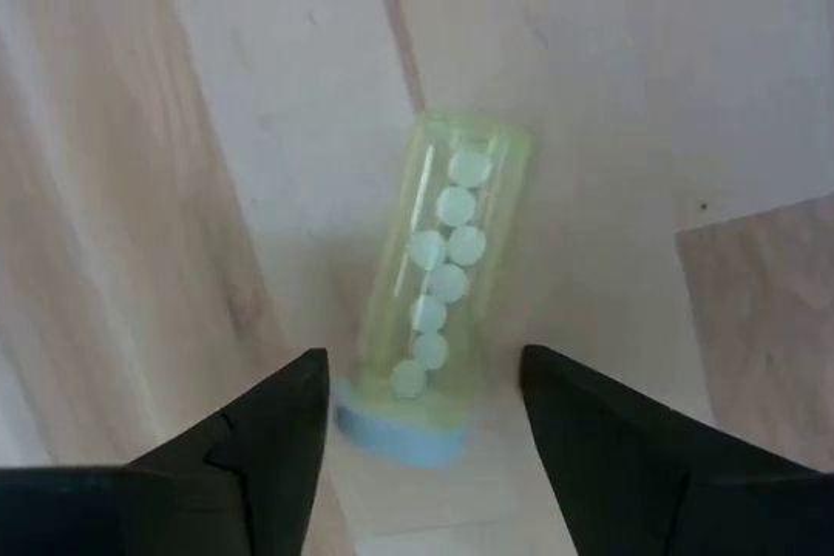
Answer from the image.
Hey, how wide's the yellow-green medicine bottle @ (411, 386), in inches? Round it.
About 1 in.
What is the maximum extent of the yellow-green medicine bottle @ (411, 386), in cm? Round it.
7 cm.
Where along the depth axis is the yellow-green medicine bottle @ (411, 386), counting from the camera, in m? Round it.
That's 0.11 m.
